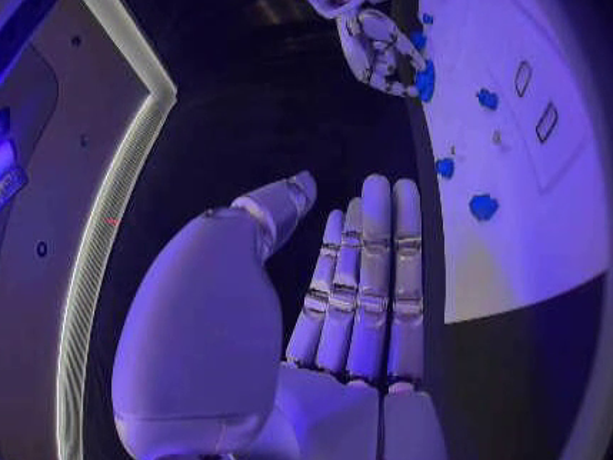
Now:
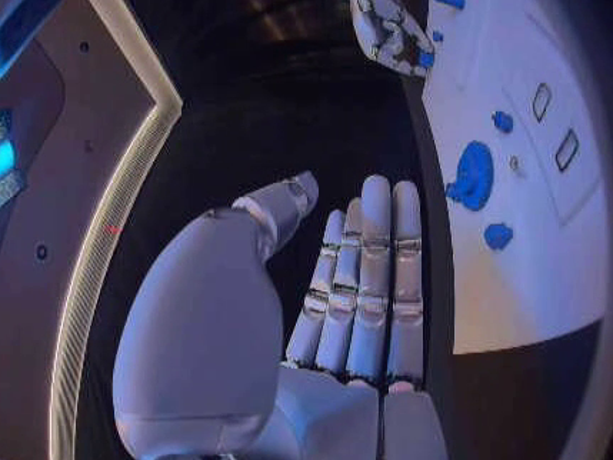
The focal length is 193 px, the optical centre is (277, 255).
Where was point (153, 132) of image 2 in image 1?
[148, 119]
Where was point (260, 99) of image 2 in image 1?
[256, 83]
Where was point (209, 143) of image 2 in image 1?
[205, 129]
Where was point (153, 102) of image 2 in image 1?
[147, 90]
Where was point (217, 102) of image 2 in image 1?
[213, 87]
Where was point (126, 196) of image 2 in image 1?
[123, 187]
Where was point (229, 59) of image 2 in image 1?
[224, 44]
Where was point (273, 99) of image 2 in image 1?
[269, 83]
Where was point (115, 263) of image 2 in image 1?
[114, 254]
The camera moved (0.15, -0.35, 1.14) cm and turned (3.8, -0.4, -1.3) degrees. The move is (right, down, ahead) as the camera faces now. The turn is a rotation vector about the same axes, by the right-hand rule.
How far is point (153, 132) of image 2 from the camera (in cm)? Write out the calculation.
In image 1: (148, 119)
Lens distortion: too large to triangulate
Estimated depth: about 129.9 cm
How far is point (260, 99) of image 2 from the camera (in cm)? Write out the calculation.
In image 1: (256, 83)
Lens distortion: too large to triangulate
Estimated depth: about 102.6 cm
